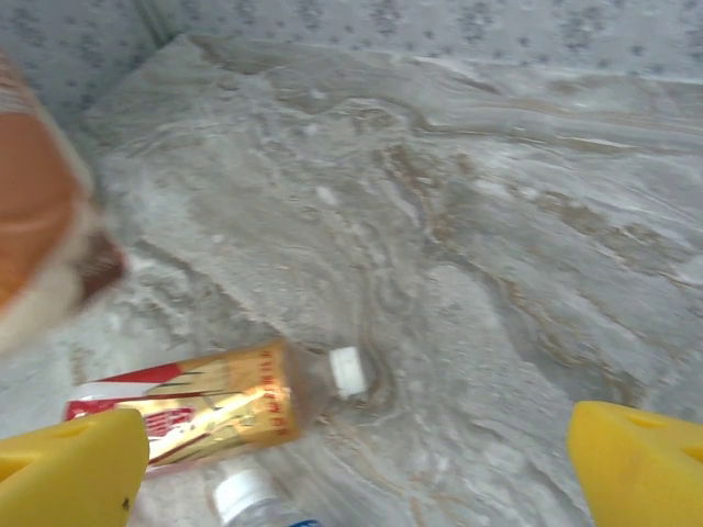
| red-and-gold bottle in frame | Yes |
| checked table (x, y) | Checked table not visible |
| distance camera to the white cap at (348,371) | 26.5 cm |
